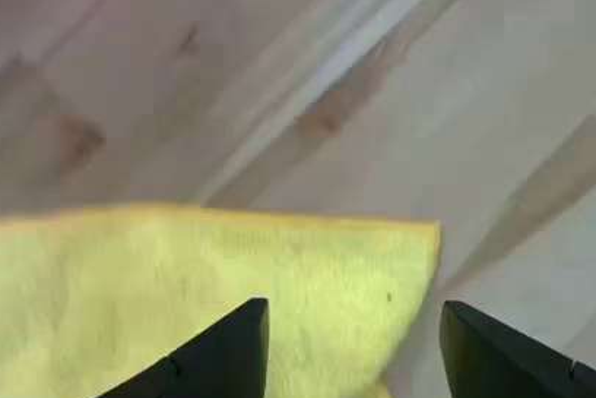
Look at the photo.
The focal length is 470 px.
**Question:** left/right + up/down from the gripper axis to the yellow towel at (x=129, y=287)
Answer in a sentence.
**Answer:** Move 84 mm left and 23 mm down.

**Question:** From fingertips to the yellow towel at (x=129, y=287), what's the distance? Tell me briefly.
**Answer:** Approximately 110 mm.

